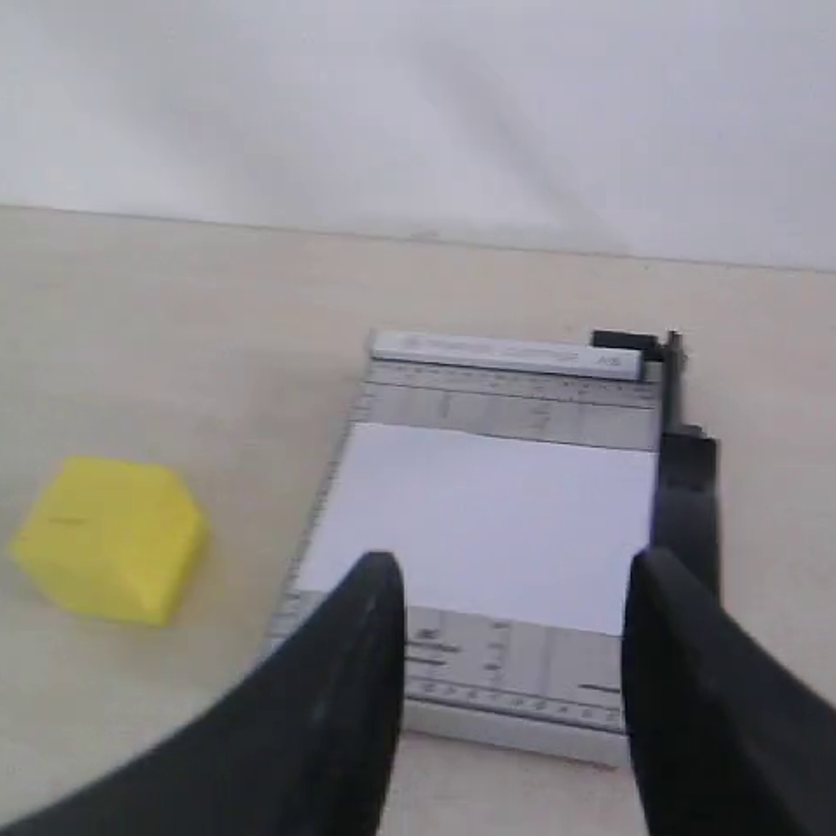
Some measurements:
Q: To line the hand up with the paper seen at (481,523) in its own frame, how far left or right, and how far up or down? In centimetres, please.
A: Left 1.6 cm, down 14.8 cm.
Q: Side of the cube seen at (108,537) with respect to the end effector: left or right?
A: Left.
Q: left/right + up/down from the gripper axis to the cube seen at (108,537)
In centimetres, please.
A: Left 19.8 cm, down 14.8 cm.
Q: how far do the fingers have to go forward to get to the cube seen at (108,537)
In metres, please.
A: 0.273 m.
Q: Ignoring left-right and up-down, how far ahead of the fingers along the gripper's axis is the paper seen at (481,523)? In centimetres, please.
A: 28.3 cm.
